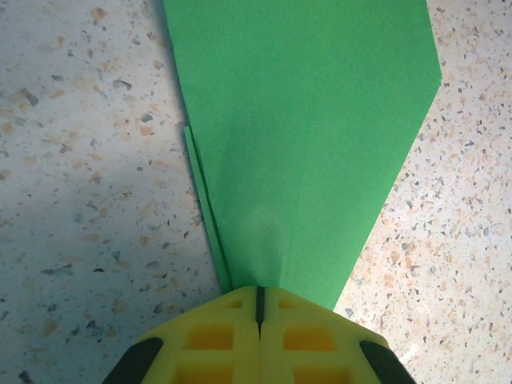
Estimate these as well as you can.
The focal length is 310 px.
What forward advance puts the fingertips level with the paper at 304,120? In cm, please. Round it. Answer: 3
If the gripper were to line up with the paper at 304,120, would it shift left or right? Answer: right
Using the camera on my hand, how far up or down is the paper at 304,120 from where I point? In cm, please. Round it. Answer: up: 5
